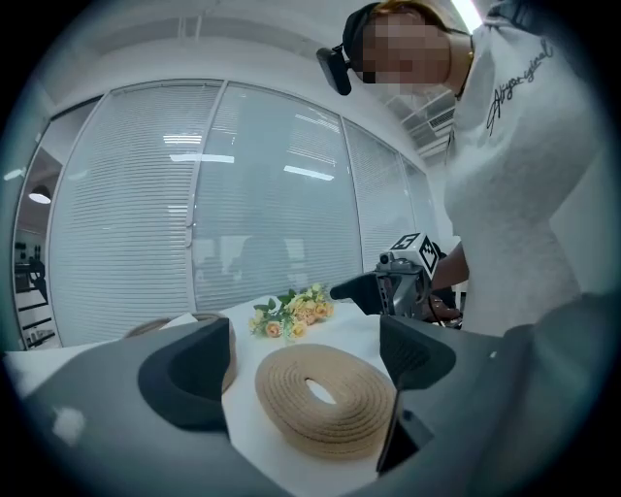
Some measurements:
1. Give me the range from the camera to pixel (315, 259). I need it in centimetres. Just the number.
89.7
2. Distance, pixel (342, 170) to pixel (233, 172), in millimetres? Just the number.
806
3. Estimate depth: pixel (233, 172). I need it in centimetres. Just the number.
69.6
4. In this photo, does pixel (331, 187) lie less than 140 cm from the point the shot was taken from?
Yes
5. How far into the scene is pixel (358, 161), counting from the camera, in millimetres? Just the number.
1216
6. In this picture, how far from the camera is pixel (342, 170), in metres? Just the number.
1.085
